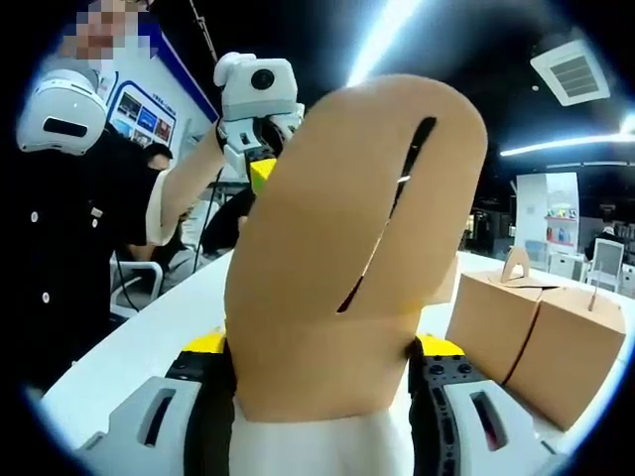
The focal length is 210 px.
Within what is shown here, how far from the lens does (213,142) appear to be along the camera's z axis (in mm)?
255

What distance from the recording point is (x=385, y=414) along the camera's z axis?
97 mm

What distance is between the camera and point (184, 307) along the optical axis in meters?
0.229

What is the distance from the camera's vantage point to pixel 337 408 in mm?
87

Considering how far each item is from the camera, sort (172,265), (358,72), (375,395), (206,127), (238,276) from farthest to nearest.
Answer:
(206,127), (358,72), (172,265), (375,395), (238,276)

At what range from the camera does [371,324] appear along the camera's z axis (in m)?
0.079

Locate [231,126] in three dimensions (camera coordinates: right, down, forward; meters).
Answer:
(-0.088, -0.109, 0.168)

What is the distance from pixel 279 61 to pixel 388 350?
23.7cm

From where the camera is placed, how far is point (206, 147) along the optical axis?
26.1 centimetres

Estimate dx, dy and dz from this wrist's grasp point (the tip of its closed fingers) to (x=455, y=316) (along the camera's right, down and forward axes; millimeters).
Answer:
(130, 27, 51)

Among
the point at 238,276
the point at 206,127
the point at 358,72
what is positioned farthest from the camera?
the point at 206,127

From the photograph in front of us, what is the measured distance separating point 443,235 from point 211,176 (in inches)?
13.60

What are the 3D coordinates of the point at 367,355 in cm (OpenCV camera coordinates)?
(2.0, 5.3, 8.3)

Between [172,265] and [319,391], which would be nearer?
[319,391]

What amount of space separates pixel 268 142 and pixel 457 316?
0.899 feet

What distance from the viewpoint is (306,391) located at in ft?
0.267

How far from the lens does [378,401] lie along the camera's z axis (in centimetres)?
9.3

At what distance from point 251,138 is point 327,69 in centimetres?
282.1

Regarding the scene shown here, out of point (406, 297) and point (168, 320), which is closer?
point (406, 297)

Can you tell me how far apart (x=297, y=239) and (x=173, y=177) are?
362 mm

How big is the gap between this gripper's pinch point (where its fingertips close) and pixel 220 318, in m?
0.170

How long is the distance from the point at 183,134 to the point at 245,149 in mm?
2687

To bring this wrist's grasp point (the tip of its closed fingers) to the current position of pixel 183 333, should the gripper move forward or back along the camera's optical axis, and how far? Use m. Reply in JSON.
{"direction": "forward", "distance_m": 0.044}

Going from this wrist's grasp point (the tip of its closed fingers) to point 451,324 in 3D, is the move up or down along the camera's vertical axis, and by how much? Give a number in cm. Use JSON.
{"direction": "down", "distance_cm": 3.7}

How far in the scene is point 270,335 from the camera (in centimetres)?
7.3

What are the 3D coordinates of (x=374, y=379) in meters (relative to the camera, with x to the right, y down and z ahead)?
(0.027, 0.072, 0.088)

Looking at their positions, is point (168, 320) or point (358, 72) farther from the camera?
point (358, 72)
